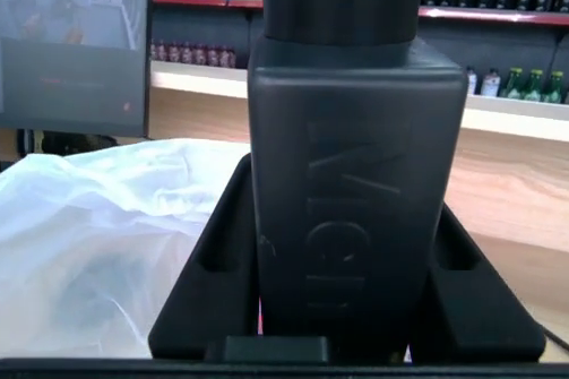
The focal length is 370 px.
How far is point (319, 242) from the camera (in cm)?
6.9
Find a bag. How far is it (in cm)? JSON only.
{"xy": [67, 241], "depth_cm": 24.9}
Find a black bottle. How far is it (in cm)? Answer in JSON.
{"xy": [353, 141], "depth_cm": 5.9}
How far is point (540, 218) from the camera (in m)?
0.448
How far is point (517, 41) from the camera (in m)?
1.524
